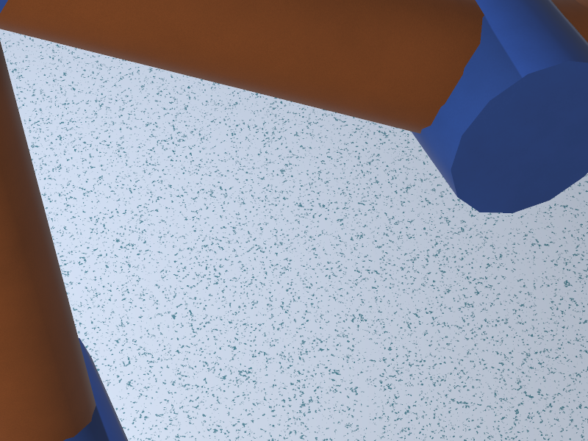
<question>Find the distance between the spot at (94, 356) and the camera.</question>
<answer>1.287 metres.</answer>
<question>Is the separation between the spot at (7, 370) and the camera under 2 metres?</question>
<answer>Yep.</answer>
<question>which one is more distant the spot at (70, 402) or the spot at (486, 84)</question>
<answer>The spot at (70, 402).</answer>
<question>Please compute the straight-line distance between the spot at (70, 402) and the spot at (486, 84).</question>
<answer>0.321 metres.</answer>
